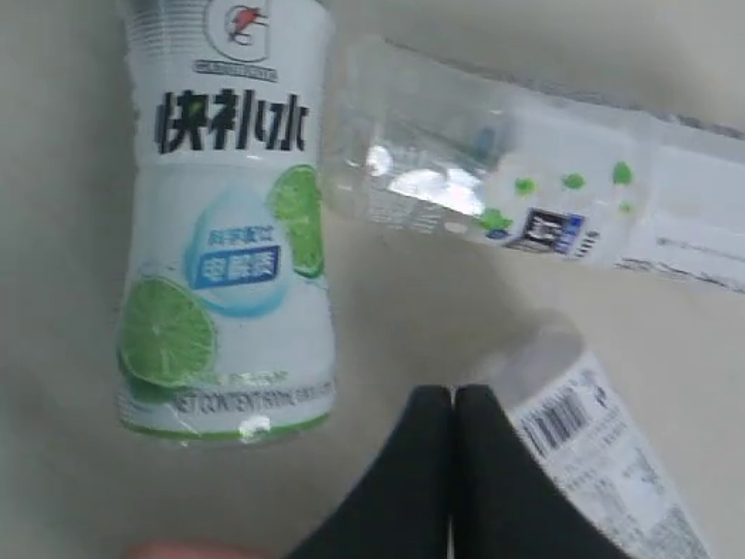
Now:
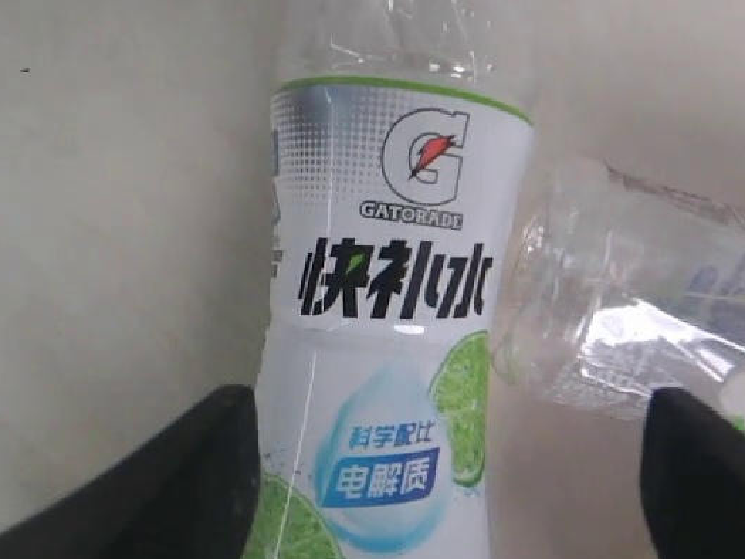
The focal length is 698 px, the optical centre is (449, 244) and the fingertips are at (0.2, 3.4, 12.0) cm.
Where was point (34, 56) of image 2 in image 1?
out of view
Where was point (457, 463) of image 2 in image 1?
[296, 259]
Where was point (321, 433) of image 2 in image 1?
[185, 237]
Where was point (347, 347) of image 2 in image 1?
[198, 173]
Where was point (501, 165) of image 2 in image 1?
[302, 34]
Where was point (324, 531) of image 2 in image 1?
[196, 306]
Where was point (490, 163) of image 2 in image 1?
[292, 32]
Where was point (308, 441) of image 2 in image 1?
[176, 245]
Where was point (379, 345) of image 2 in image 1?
[222, 170]
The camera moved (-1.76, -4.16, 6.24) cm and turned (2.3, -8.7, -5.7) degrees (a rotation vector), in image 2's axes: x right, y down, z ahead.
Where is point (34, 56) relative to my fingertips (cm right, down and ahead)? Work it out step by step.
In image 1: out of view, so can't triangulate
Estimated depth: about 22.7 cm
Right of the camera: about -13.3 cm
Down from the camera: about -6.1 cm
From the fingertips = (right, down, depth) - fingertips = (-13.3, -6.1, 22.7) - (0.2, 3.4, 12.0) = (-13.5, -9.5, 10.7) cm
Would the fingertips close on that exact spot? no
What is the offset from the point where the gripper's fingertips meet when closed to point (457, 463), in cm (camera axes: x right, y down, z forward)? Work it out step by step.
In image 1: (296, 259)
Lens distortion: small
Without the rotation = (296, 259) rotated by (-2.3, 8.7, 5.7) degrees = (402, 277)
Shift in y = 277 - 463 = -186 px
Pixels from centre = 277 - 244 = 33 px
Depth = (focal length * move down - pixels from centre * move ahead) / shift = (698 * (-4.16) - 33 * 6.24) / (-186) = (-2903.68 - 205.92) / (-186) = -3109.6 / (-186) = 16.7 cm
Right of the camera = (x - centre x) * depth / focal length = (457 - 449) * 16.7 / 698 = 0.2 cm
Down from the camera = (y - centre y) * depth / focal length = (463 - 244) * 16.7 / 698 = 5.2 cm
From the fingertips = (right, down, depth) - fingertips = (0.2, 5.2, 16.7) - (0.2, 3.4, 12.0) = (0.0, 1.8, 4.7) cm
Would the fingertips close on that exact spot? no
